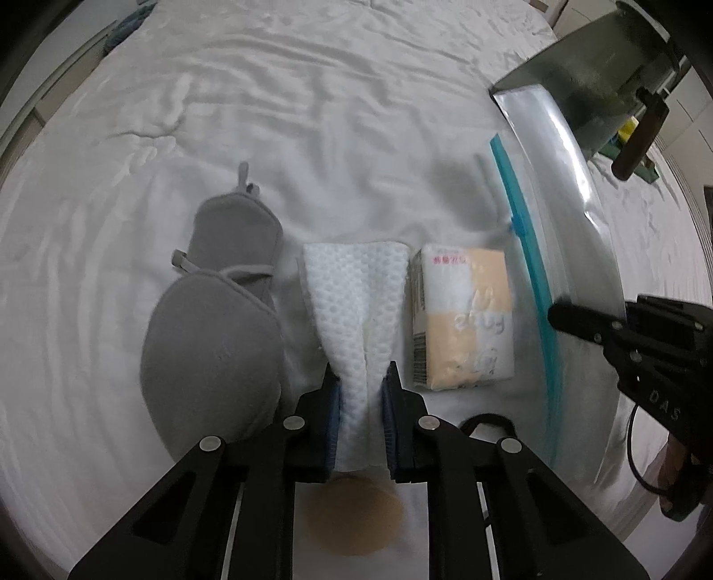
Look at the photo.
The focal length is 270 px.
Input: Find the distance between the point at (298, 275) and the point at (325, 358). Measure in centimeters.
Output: It's about 4.3cm.
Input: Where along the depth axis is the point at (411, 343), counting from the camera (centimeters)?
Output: Approximately 13.6cm.
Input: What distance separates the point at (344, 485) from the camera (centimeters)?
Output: The depth is 11.3cm.
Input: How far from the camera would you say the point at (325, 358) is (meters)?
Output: I'd estimate 0.128m.
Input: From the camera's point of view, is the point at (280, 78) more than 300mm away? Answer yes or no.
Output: No
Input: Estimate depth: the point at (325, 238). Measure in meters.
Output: Estimated at 0.142m.
